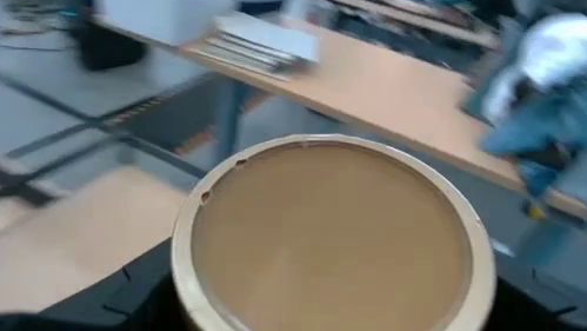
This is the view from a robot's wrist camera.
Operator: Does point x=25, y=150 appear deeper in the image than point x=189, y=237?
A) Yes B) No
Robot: A
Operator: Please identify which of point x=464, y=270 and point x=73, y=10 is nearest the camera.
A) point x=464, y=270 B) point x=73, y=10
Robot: A
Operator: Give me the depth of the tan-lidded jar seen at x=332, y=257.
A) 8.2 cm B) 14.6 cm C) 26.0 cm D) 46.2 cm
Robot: A
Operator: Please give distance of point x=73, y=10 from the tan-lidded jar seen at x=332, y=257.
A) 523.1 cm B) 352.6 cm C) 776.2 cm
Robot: B
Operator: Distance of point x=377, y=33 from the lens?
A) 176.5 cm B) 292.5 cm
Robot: B
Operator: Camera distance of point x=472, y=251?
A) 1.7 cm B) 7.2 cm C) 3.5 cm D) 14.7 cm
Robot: B
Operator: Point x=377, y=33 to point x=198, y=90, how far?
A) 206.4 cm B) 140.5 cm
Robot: B
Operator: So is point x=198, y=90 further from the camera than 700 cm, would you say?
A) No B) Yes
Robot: A
